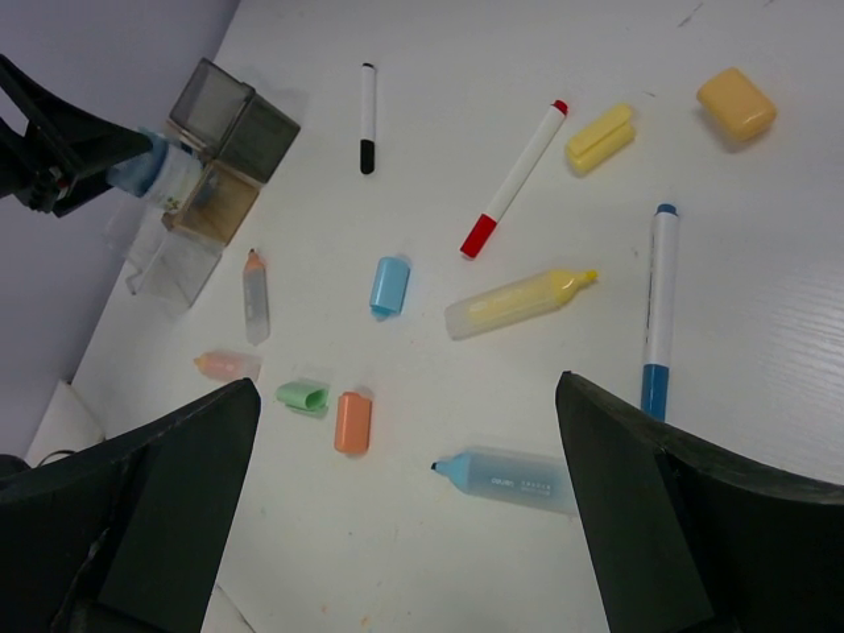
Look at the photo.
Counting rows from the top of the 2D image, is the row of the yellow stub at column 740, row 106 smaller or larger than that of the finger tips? Smaller.
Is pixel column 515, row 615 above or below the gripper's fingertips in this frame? Below.
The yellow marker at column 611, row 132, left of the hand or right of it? Right.
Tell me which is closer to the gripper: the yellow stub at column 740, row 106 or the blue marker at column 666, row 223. The blue marker.
